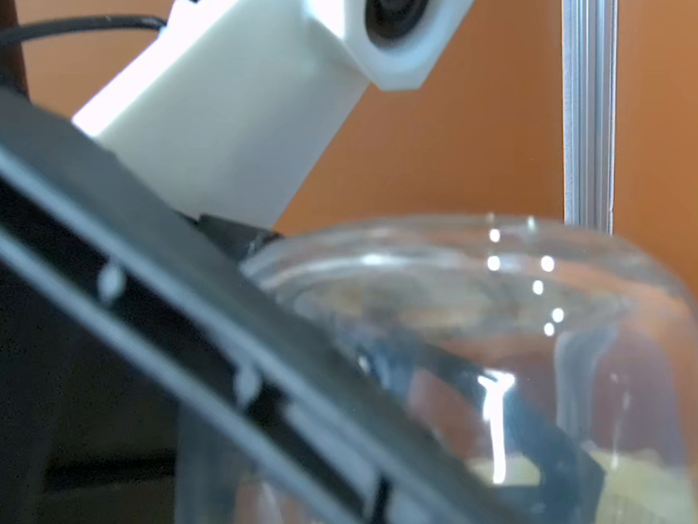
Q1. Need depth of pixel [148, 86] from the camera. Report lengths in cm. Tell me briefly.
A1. In this image, the depth of pixel [148, 86] is roughly 11.6 cm.

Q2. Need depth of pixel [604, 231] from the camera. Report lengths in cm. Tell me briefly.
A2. In this image, the depth of pixel [604, 231] is roughly 61.8 cm.

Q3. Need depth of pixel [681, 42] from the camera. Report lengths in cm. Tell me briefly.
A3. In this image, the depth of pixel [681, 42] is roughly 47.0 cm.

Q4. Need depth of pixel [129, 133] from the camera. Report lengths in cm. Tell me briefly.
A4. In this image, the depth of pixel [129, 133] is roughly 11.8 cm.

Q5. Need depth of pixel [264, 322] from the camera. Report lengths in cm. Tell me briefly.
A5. In this image, the depth of pixel [264, 322] is roughly 5.6 cm.

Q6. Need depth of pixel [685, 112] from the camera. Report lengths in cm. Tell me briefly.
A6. In this image, the depth of pixel [685, 112] is roughly 47.6 cm.

